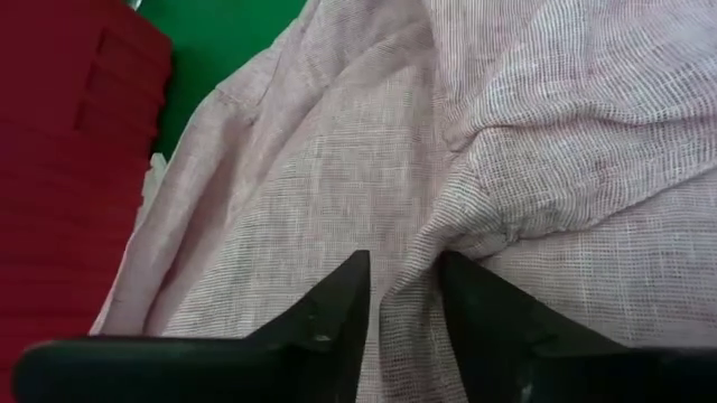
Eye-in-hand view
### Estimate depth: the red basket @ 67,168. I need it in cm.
25.5 cm

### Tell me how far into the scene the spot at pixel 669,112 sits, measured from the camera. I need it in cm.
9.2 cm

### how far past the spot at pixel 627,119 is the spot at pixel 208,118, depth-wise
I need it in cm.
15.3 cm

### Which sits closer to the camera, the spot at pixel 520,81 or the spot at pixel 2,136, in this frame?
The spot at pixel 520,81

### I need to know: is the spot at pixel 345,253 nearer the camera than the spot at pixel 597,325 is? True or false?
False

